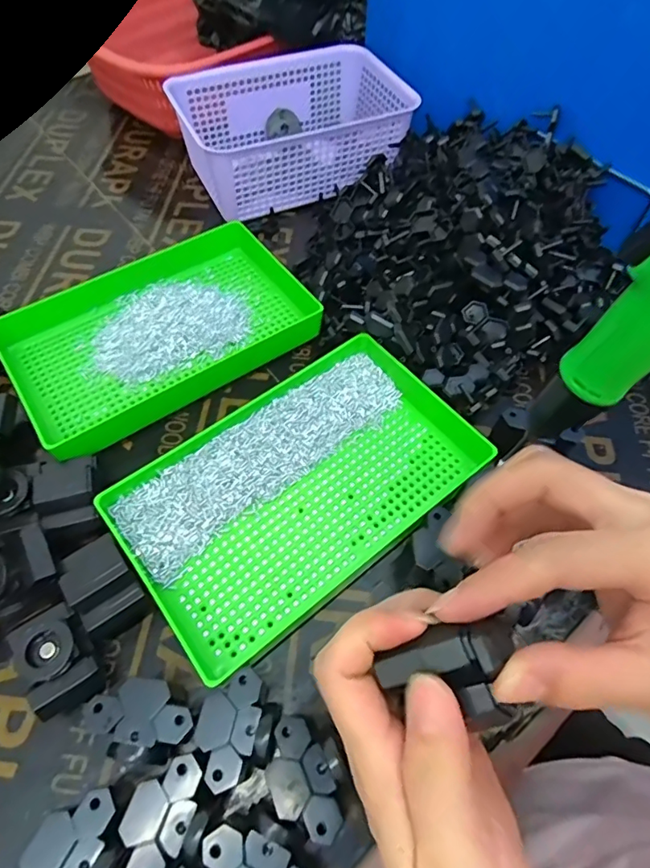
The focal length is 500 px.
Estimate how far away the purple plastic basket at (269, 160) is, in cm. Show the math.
Endpoints: (187, 154), (420, 100)
Real size ≈ 26.8 cm
Size in the image = √((420 − 187)² + (154 − 100)²) = 239 px
Distance = focal length × real size / size in the image = 500 × 26.8 / 239 = 56.1 cm
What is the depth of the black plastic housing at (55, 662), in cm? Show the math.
Endpoints: (35, 617), (75, 707)
Real size ≈ 6.0 cm
Size in the image = √((75 − 35)² + (707 − 617)²) = 98 px
Distance = focal length × real size / size in the image = 500 × 6.0 / 98 = 30.6 cm
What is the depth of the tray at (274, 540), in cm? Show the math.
Endpoints: (151, 594), (452, 407)
Real size ≈ 25.8 cm
Size in the image = √((452 − 151)² + (594 − 407)²) = 354 px
Distance = focal length × real size / size in the image = 500 × 25.8 / 354 = 36.4 cm
